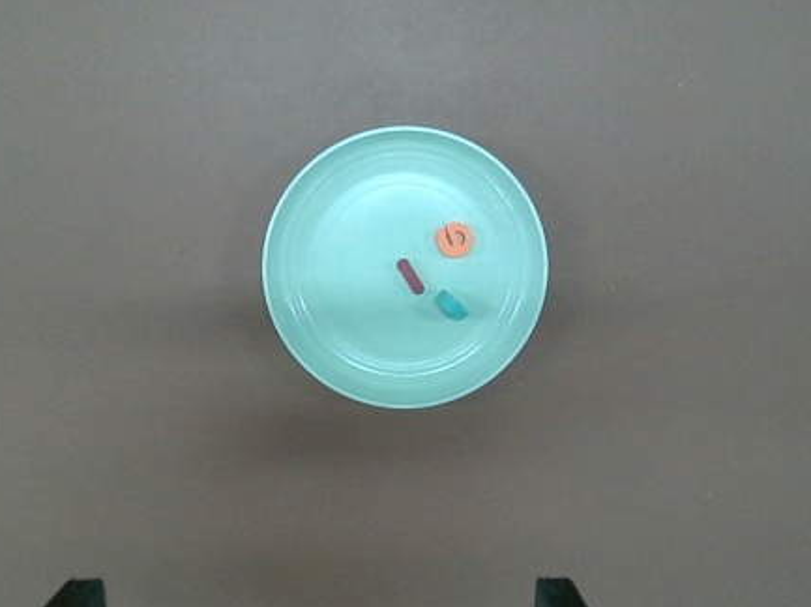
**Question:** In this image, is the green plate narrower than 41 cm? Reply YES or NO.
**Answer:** YES

